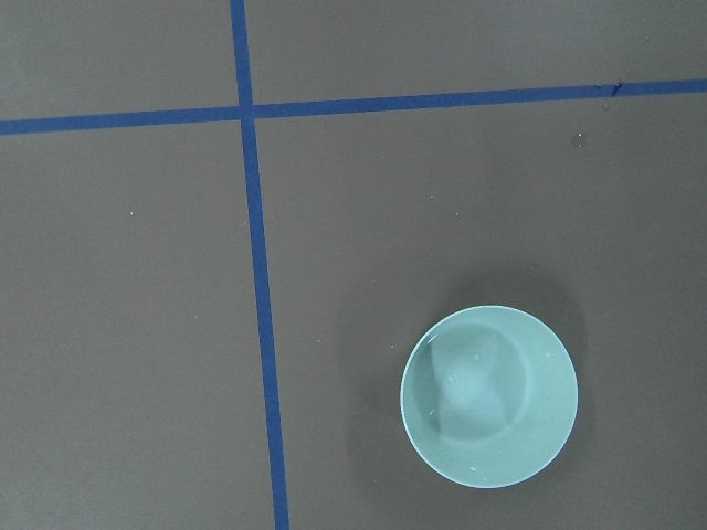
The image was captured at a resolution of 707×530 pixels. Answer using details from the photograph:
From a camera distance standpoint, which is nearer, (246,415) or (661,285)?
(246,415)

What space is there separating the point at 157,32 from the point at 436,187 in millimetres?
232

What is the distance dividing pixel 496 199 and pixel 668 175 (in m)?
0.140

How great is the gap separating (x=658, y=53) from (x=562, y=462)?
32.8 centimetres

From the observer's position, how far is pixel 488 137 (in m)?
0.390

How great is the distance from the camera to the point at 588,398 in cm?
39.7

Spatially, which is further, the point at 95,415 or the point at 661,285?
the point at 661,285

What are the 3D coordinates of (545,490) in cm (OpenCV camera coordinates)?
(14.8, 17.2, 39.4)

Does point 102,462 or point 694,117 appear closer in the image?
point 102,462

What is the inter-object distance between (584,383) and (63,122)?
0.433 m

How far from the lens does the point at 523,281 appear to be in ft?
1.287

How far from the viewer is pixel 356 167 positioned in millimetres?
381

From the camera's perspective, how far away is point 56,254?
363mm

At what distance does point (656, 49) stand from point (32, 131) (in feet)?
1.551

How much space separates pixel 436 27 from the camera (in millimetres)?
387

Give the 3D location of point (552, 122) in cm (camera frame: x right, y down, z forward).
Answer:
(15.3, -11.2, 39.3)

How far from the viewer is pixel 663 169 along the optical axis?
0.400 metres

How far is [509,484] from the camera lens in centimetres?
35.3

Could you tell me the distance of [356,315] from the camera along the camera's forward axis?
38.1cm

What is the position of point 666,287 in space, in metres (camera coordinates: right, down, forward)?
(0.245, 0.016, 0.400)

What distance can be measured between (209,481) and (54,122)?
0.281 m
